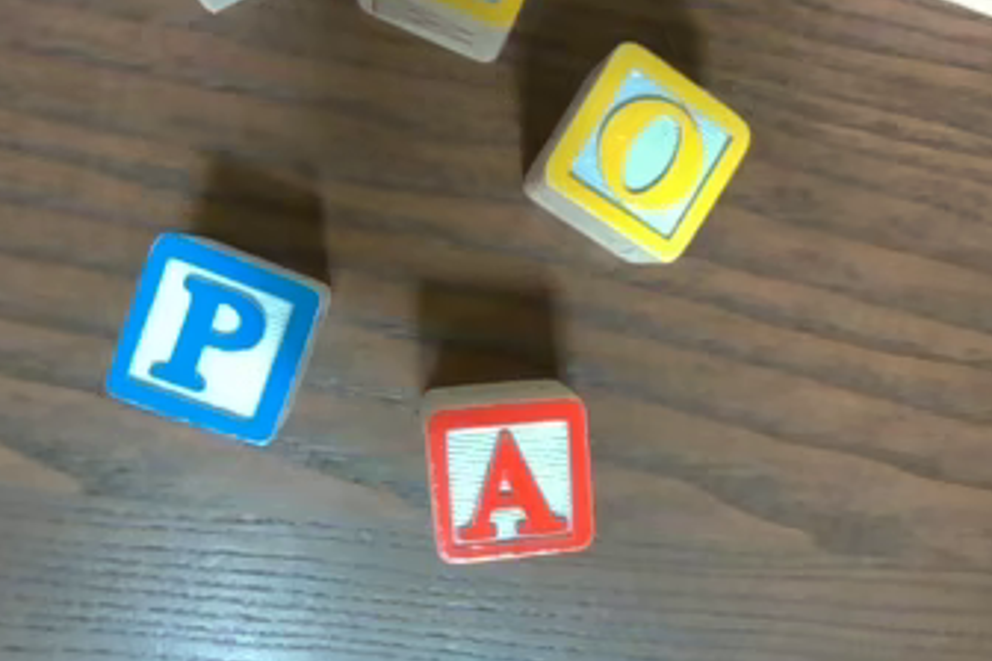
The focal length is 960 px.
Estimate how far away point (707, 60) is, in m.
0.202
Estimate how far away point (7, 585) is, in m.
0.197
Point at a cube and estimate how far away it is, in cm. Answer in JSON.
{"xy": [633, 166], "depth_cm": 17.2}
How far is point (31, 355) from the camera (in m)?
0.191
